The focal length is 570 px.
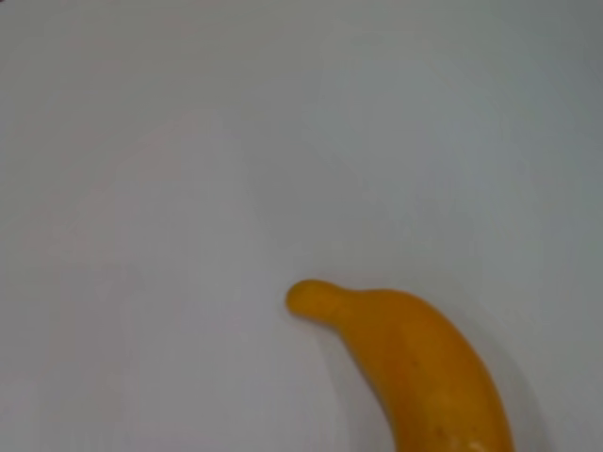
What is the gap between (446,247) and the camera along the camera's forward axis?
0.25m

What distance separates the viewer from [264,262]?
264 mm

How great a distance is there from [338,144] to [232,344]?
112 millimetres

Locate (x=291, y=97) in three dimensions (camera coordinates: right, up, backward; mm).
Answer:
(-2, 71, -312)

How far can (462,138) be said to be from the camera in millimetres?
273

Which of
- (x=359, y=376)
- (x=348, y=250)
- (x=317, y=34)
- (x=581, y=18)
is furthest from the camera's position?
(x=317, y=34)

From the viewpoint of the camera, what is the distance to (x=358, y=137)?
11.30 inches

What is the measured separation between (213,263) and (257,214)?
0.03 meters

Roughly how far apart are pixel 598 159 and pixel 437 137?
0.07 metres

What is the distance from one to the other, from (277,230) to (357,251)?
0.04m

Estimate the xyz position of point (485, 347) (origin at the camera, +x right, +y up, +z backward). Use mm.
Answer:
(74, -46, -225)

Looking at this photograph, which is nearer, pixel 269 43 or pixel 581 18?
pixel 581 18

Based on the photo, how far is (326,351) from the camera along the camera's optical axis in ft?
0.78

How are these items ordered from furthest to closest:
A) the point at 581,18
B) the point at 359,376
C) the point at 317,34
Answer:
the point at 317,34 > the point at 581,18 > the point at 359,376

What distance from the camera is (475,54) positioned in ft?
0.97

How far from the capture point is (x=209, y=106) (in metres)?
0.32

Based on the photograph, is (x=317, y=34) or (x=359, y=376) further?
(x=317, y=34)

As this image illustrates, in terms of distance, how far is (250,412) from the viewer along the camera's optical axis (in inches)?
9.14

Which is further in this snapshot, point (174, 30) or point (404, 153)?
point (174, 30)

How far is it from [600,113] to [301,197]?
0.465ft

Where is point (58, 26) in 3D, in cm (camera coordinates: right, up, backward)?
(-15.9, 13.6, -39.1)

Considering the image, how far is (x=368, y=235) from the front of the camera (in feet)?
0.85

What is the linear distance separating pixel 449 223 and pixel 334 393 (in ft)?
0.29
